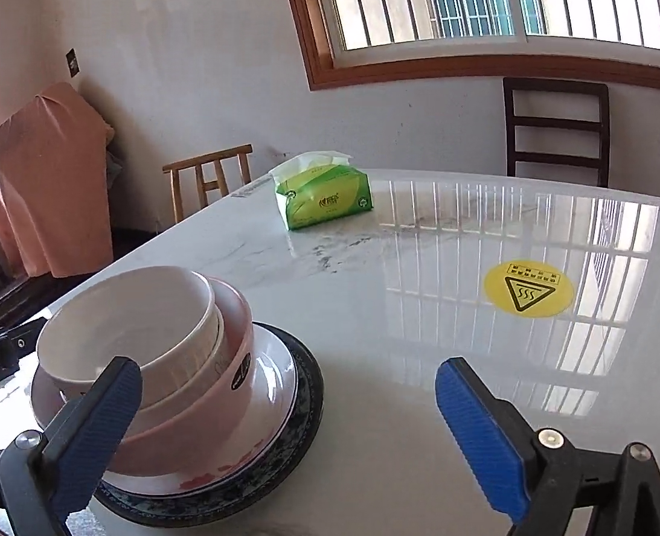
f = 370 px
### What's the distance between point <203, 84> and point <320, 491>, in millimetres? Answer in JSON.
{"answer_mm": 1672}

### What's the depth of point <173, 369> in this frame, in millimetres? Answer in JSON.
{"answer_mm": 152}

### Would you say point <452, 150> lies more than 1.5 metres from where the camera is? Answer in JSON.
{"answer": false}

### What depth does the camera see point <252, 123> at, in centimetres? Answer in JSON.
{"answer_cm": 145.5}

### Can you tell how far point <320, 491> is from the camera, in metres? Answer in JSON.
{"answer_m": 0.201}

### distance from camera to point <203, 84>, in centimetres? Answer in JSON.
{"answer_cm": 145.2}

